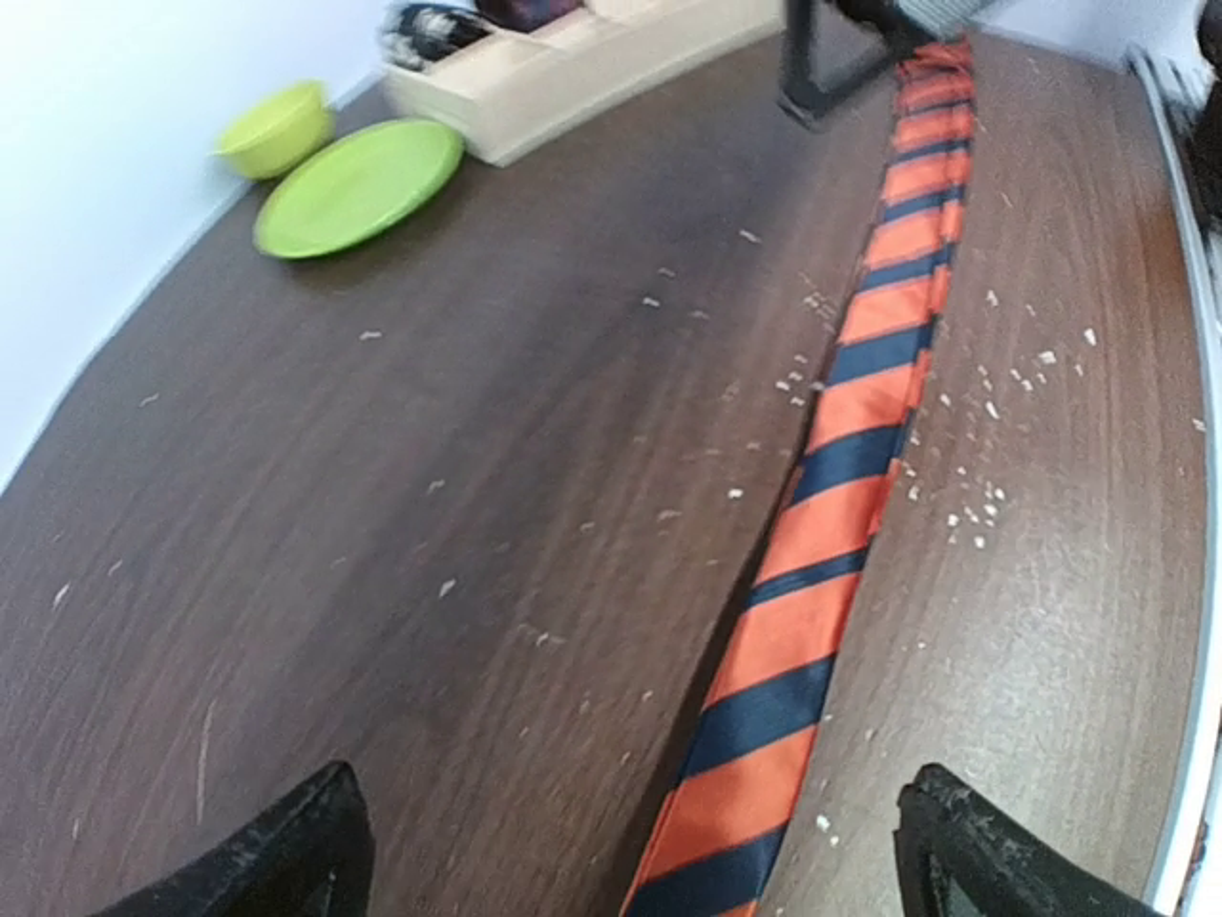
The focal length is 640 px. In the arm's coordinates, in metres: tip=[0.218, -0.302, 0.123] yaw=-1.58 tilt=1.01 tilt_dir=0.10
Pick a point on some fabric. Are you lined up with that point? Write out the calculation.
Fabric: at (728, 810)
Where the gripper would land, going straight down: (684, 828)
Offset right in the picture ~ 0.012 m
Offset up in the picture ~ 0.005 m
Picture right, in the arm's axes = (cos(yaw), sin(yaw)) = (cos(-1.58), sin(-1.58)) = (-0.009, -1.000)
Picture up, in the arm's axes = (-sin(yaw), cos(yaw)) = (1.000, -0.009)
Move = offset right * picture right + offset up * picture up = 0.012 * (-0.009, -1.000) + 0.005 * (1.000, -0.009) = (0.005, -0.012) m
Goal = tip + move = (0.218, -0.302) + (0.005, -0.012) = (0.223, -0.314) m
Length of the move = sqrt(0.005**2 + (-0.012)**2) = 0.013 m
Lined up (within 0.02 m)? 0.013 < 0.02, so yes
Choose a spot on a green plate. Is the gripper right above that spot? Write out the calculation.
Green plate: at (354, 190)
Where the gripper would land, going straight down: (684, 828)
Offset right in the picture ~ -0.216 m
Offset up in the picture ~ 0.378 m
Picture right, in the arm's axes = (cos(yaw), sin(yaw)) = (cos(-1.58), sin(-1.58)) = (-0.009, -1.000)
Picture up, in the arm's axes = (-sin(yaw), cos(yaw)) = (1.000, -0.009)
Move = offset right * picture right + offset up * picture up = -0.216 * (-0.009, -1.000) + 0.378 * (1.000, -0.009) = (0.380, 0.213) m
Goal = tip + move = (0.218, -0.302) + (0.380, 0.213) = (0.598, -0.089) m
Length of the move = sqrt(0.380**2 + 0.213**2) = 0.436 m
Lined up (within 0.02 m)? 0.436 >= 0.02, so no
